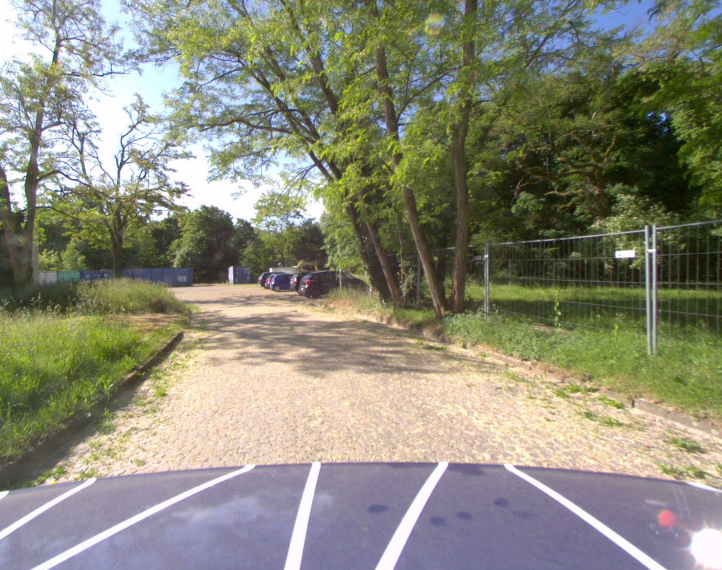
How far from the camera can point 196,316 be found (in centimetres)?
1576

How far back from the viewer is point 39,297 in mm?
14276

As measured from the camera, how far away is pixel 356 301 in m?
15.6

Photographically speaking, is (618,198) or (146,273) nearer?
(618,198)

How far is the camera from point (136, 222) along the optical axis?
929 inches

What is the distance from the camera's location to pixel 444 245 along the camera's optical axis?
14556 mm

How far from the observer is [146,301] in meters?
15.4

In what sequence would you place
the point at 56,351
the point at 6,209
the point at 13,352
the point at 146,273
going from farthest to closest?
the point at 146,273, the point at 6,209, the point at 56,351, the point at 13,352

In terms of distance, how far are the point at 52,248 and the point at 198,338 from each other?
65.4 metres

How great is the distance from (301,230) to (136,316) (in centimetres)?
5424

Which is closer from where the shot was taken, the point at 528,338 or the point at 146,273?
the point at 528,338

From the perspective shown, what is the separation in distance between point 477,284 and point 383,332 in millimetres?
15681

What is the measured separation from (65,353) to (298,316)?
9548 millimetres

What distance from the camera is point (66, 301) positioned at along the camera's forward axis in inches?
572

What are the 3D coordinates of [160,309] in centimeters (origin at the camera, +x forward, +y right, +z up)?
(1545, -884, -107)

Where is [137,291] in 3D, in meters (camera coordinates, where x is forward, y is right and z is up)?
(15.46, -9.89, -0.32)

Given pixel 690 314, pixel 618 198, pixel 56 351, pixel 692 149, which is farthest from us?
pixel 618 198

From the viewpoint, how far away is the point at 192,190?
25.9 metres

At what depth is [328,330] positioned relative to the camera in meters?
10.9

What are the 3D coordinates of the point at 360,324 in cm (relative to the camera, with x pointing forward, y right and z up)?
(1170, -12, -123)

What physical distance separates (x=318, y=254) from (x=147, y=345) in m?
65.4

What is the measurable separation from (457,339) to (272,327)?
5915 millimetres

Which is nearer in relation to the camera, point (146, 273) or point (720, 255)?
point (720, 255)
